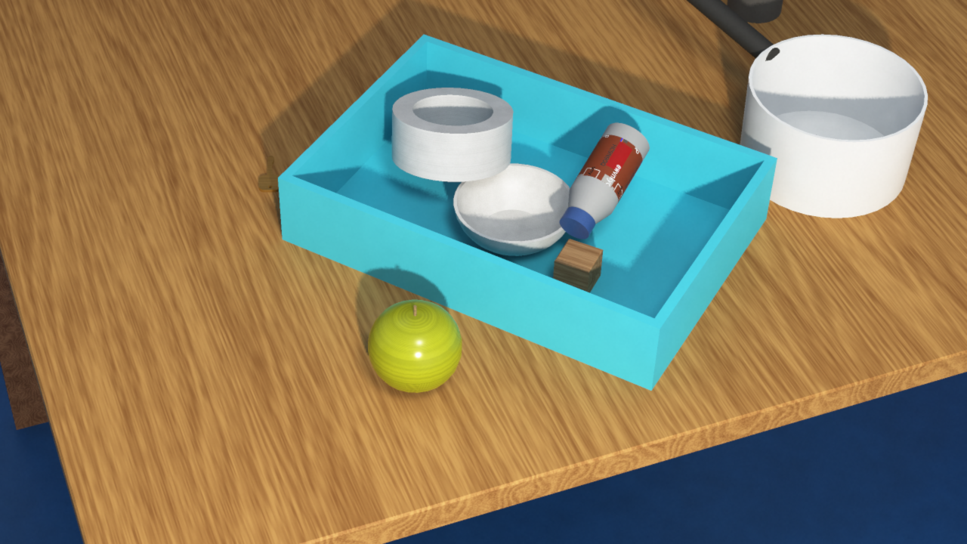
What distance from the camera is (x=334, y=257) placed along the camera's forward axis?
1.597 meters

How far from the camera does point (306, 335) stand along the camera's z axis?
1529 mm

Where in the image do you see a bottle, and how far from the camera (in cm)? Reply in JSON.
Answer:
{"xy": [603, 178], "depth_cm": 156.6}

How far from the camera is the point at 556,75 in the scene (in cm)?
181.8

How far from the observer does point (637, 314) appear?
1452 mm

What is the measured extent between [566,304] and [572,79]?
1.331 feet

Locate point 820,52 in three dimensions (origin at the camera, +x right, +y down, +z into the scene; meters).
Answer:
(0.336, -0.219, 1.731)

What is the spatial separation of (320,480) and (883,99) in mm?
710

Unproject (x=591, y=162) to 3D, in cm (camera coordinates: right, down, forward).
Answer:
(9.8, -9.9, 157.9)

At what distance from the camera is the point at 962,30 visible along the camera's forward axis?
1897 mm

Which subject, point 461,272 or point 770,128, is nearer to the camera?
point 461,272

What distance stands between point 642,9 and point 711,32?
0.083 m

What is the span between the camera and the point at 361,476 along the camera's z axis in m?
1.413

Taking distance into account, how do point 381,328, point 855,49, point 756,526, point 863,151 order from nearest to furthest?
1. point 381,328
2. point 863,151
3. point 855,49
4. point 756,526

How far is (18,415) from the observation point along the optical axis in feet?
8.646

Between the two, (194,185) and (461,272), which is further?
(194,185)

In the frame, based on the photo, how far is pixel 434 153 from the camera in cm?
159.1

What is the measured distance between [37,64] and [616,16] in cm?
62.1
